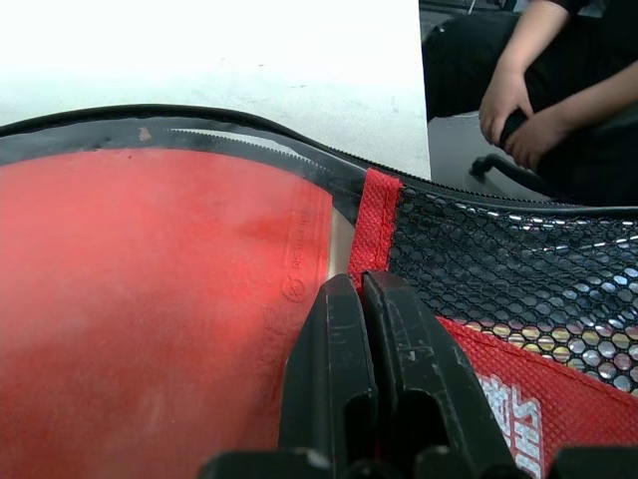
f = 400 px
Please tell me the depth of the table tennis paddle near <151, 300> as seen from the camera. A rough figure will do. approx. 10 cm
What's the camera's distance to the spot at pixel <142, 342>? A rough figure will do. approx. 10 cm
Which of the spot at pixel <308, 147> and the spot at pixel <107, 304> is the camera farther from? the spot at pixel <308, 147>
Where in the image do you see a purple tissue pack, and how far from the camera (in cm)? I can't tell, because I don't see any purple tissue pack.
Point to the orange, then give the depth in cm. I can't find the orange in this picture.
